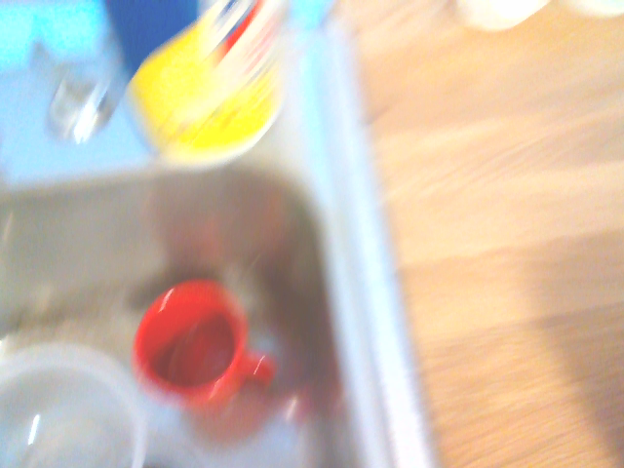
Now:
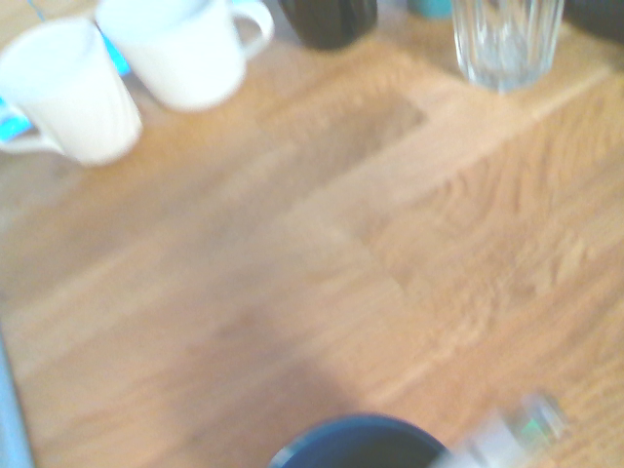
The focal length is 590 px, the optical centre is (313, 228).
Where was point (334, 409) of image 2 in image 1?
out of view
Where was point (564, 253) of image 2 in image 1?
out of view
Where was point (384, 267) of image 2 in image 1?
out of view
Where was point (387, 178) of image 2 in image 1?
out of view
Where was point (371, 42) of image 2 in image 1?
out of view
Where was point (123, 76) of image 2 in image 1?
out of view
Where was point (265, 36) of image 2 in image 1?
out of view
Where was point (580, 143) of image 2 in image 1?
out of view
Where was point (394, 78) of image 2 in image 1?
out of view
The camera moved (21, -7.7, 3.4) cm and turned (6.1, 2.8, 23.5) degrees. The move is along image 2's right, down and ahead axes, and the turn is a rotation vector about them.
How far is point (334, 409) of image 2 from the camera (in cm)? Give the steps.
Match in image 1: out of view, so can't triangulate
Estimated depth: about 31.0 cm
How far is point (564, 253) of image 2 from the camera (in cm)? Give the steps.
Match in image 1: out of view, so can't triangulate
Estimated depth: about 33.1 cm
